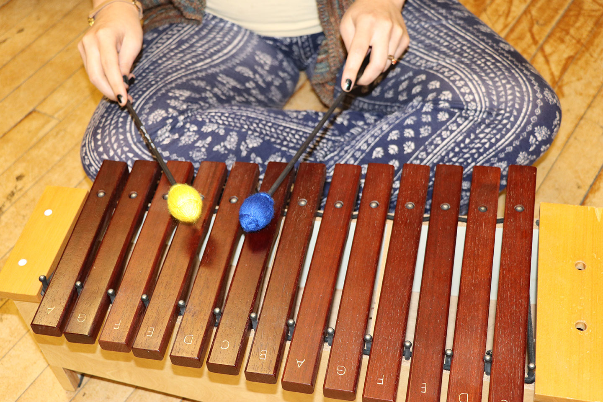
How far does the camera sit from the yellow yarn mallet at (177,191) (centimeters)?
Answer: 103.8 cm
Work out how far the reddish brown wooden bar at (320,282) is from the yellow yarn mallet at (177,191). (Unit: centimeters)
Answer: 19.3 cm
